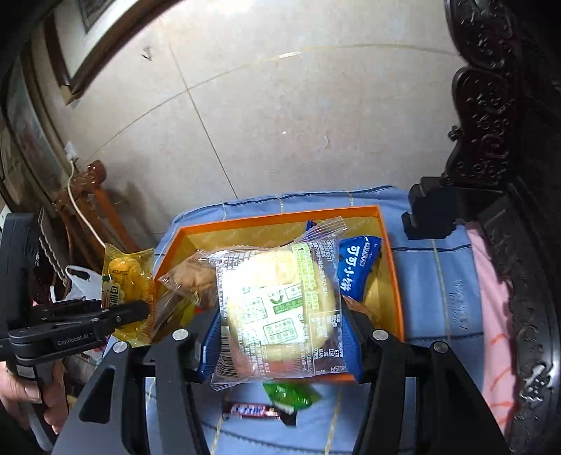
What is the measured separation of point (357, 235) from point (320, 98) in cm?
22.8

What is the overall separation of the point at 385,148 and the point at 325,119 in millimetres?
119

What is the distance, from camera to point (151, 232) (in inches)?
28.78

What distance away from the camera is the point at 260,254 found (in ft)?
0.36

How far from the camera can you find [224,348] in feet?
0.31

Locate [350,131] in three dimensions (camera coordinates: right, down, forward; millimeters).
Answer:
(118, -184, 323)

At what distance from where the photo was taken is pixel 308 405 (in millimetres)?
218

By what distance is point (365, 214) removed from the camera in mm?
281

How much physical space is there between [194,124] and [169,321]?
366 mm

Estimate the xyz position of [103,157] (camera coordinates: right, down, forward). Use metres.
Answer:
(-0.563, -0.260, 0.477)

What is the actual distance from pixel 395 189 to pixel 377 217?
153 millimetres

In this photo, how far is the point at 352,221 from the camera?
0.964 feet

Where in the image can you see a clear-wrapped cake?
(277, 308)

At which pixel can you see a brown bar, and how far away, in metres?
(251, 410), 0.223 metres

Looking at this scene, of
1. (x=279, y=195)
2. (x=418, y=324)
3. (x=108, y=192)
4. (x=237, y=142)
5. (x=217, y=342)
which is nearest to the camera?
(x=217, y=342)

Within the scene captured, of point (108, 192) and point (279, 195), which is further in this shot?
point (108, 192)

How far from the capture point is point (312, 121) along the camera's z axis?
1.070 ft

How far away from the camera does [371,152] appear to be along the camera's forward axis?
33.9 cm

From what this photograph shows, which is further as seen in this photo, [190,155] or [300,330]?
[190,155]
